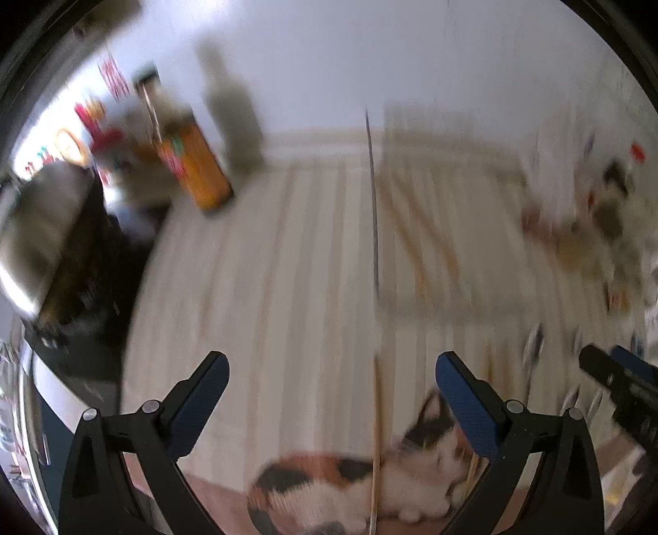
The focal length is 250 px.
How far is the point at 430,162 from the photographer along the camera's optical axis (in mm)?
336

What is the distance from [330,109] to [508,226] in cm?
30.2

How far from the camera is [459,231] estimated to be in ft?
0.967

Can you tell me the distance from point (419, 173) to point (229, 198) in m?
0.290

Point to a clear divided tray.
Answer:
(473,268)

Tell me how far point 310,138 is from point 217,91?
0.163 meters

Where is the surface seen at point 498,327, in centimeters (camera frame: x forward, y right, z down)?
(24.2, 19.8, 5.5)

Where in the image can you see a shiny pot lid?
[37, 247]

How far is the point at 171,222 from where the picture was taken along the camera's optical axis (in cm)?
35.4

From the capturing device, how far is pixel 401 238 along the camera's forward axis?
0.298m

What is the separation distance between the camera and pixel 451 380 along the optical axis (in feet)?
0.285

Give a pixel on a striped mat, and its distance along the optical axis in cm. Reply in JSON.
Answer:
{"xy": [267, 268], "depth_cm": 30.0}

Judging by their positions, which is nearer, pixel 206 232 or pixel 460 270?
pixel 460 270

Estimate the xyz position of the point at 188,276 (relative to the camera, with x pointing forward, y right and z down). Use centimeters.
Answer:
(30.8, -19.3, -0.5)

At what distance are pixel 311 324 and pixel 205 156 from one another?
249 mm

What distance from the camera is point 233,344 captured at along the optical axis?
0.871ft

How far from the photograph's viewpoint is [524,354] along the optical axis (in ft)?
0.733

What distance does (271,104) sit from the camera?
286mm

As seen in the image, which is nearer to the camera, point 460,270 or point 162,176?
point 460,270

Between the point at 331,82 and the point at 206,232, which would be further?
the point at 206,232
